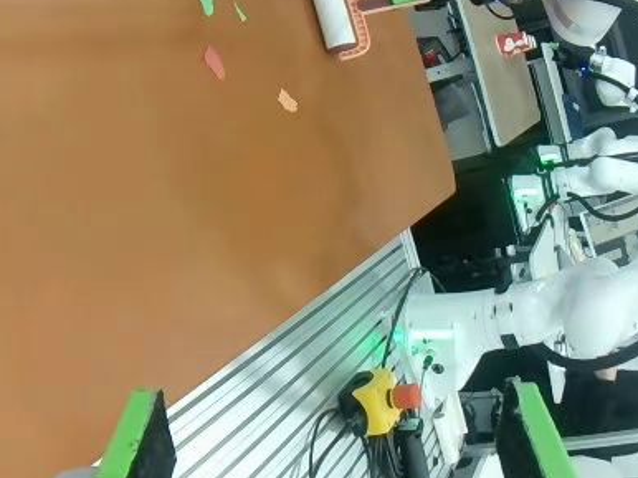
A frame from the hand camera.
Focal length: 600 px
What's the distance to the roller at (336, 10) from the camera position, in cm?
77.5 centimetres
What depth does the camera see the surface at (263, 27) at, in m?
0.674 metres
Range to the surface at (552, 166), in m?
2.116 metres
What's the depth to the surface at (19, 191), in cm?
36.5 centimetres
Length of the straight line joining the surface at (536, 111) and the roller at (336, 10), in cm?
221.5 centimetres
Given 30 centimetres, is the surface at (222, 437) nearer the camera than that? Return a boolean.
false
